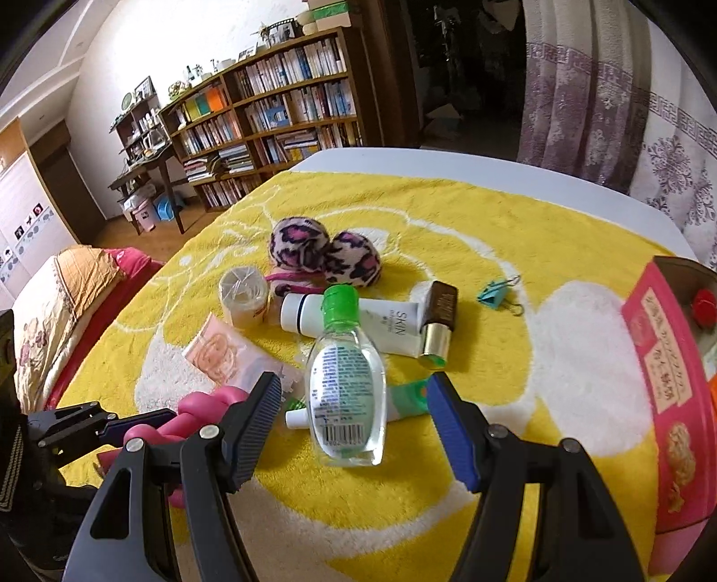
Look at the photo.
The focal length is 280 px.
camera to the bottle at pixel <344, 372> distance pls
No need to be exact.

About 13 centimetres.

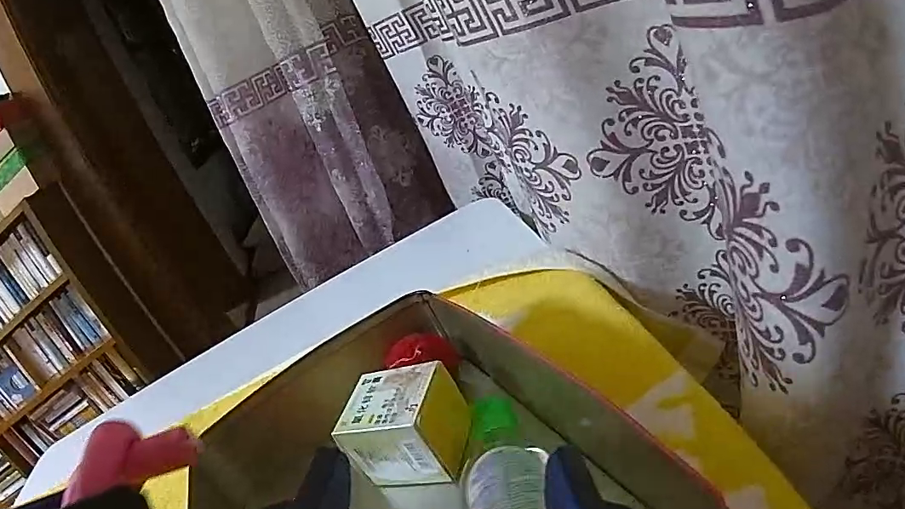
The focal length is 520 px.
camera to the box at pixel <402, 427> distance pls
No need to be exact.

About 23 centimetres.

